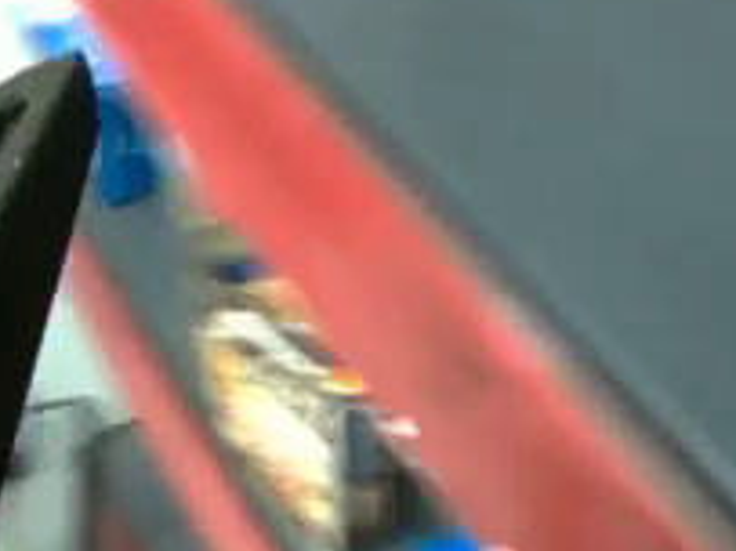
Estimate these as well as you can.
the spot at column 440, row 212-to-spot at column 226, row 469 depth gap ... 42 cm
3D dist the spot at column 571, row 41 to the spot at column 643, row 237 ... 7 cm
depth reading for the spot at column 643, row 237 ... 25 cm
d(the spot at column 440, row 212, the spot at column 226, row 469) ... 44 cm
